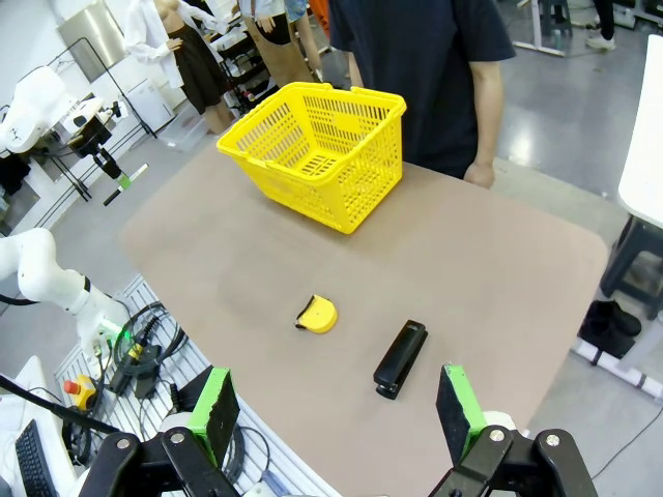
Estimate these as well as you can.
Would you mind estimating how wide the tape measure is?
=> roughly 6.1 cm
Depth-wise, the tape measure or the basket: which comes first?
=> the tape measure
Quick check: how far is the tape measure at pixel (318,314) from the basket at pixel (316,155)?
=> roughly 47.0 cm
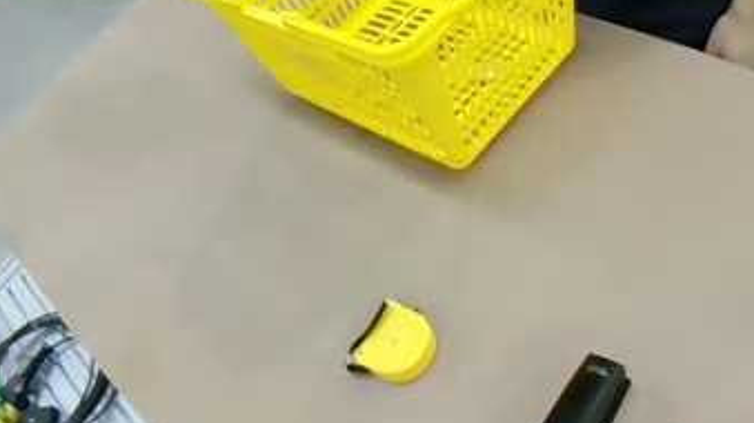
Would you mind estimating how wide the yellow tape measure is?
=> roughly 6.3 cm
